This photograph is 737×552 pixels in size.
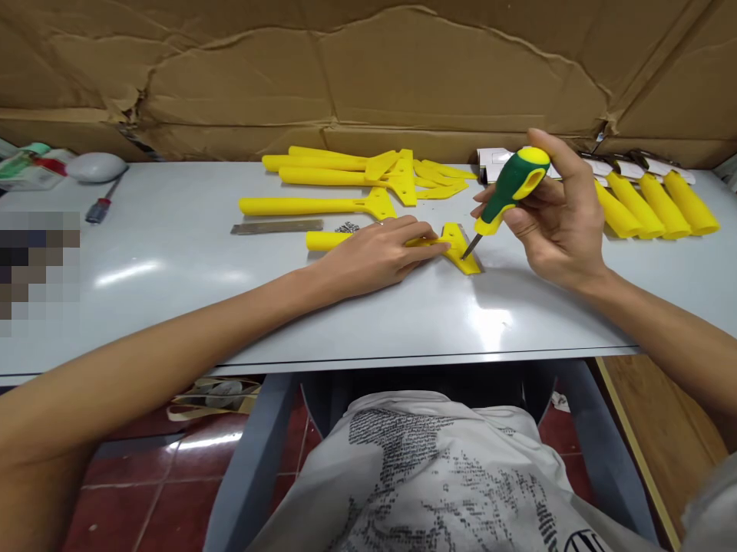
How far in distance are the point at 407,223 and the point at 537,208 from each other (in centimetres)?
12.3

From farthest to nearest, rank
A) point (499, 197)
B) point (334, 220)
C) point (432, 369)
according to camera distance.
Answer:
point (432, 369) > point (334, 220) > point (499, 197)

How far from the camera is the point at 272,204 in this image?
350mm

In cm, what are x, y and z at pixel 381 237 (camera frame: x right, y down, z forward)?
(1.2, -4.6, 22.3)

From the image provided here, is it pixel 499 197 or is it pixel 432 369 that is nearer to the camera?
pixel 499 197

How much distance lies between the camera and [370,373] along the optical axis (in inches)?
20.04

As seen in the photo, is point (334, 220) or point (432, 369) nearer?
point (334, 220)

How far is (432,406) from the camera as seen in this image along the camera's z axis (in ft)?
1.217

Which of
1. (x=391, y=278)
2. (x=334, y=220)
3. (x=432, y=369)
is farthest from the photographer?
(x=432, y=369)

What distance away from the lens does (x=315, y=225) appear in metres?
0.342

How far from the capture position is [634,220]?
0.233 m

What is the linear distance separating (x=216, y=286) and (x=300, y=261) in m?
0.093

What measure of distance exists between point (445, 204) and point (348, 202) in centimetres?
13.0

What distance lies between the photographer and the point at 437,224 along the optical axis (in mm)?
308

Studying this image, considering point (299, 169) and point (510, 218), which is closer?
point (510, 218)

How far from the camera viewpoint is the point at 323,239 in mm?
282

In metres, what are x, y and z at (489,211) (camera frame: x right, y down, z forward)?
(0.097, -0.071, 0.184)

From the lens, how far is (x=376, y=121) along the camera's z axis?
358 mm

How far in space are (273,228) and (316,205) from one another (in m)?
0.066

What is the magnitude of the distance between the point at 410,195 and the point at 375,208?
2.17 inches

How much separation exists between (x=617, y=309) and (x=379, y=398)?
0.415m

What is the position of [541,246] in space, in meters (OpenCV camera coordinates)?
(0.128, -0.030, 0.159)

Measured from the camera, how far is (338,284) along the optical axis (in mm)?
242
